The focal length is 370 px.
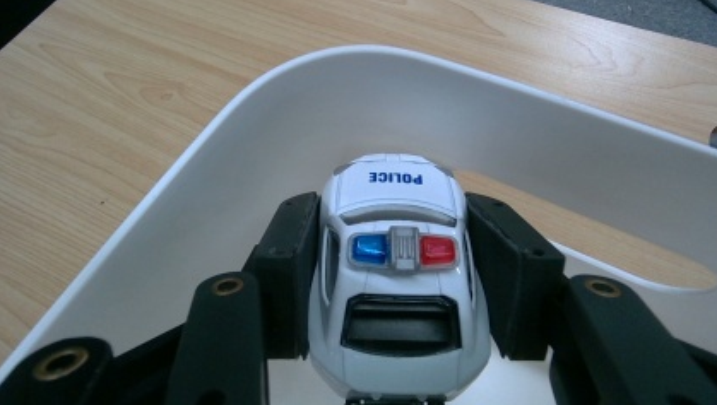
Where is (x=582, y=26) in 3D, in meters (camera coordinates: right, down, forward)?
(0.174, -0.137, 0.287)

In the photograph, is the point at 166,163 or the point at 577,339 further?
the point at 166,163

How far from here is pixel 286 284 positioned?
70 millimetres

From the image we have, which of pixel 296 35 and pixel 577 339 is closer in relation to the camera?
pixel 577 339

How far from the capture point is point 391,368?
6.2 centimetres

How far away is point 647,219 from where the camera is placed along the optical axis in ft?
0.312

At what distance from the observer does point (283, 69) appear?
3.46 inches

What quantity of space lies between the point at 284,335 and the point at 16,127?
0.325m

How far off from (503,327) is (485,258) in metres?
0.015

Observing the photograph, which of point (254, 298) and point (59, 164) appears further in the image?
point (59, 164)

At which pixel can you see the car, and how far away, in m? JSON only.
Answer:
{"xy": [396, 279], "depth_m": 0.064}

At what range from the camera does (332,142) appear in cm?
11.9

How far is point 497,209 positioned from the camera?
0.298ft

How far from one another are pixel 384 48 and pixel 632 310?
7.3 centimetres

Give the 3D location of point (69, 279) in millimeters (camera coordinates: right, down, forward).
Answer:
(-177, 47, 226)

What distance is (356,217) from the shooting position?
77 millimetres

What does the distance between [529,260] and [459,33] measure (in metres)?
0.269

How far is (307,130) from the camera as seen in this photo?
0.355ft
